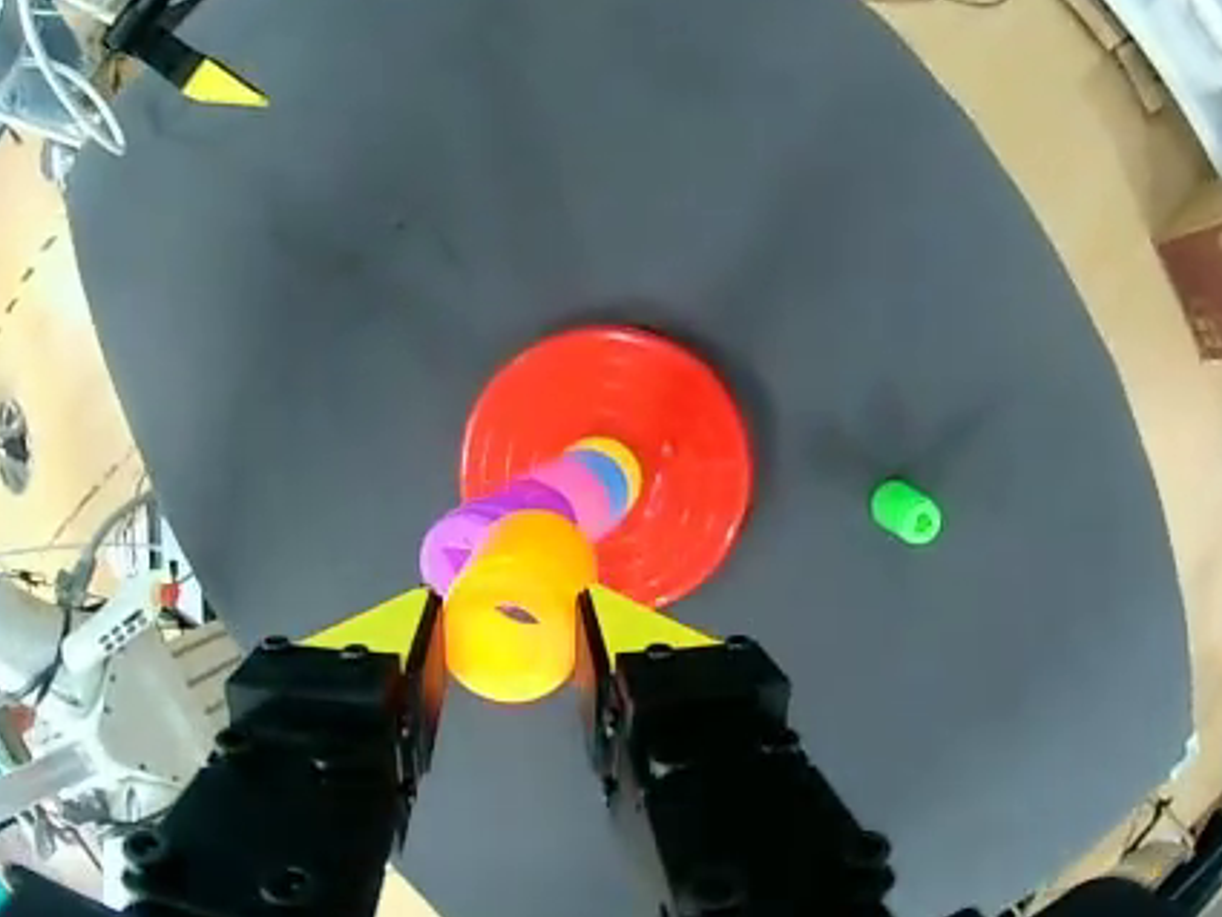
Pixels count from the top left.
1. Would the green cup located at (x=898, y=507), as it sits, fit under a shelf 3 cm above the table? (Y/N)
N
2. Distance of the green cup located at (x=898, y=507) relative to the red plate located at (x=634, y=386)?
16.4 cm
